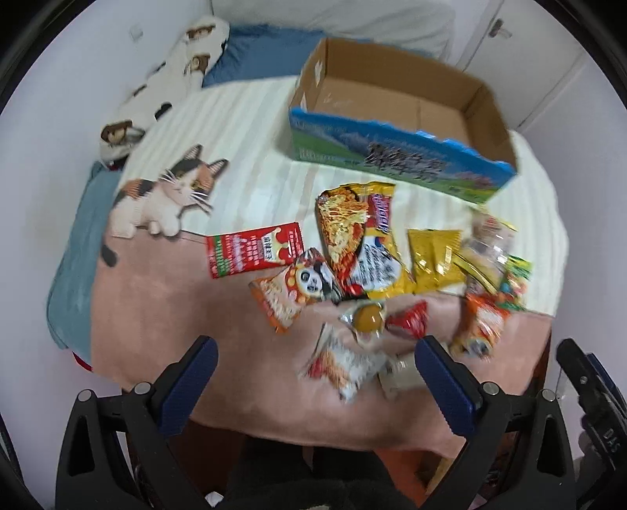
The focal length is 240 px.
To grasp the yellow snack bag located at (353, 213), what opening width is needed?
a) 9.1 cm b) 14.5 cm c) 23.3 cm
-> a)
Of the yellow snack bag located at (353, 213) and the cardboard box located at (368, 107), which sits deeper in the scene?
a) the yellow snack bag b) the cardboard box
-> b)
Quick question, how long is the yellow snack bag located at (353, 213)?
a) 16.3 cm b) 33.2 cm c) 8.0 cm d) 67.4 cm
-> a)
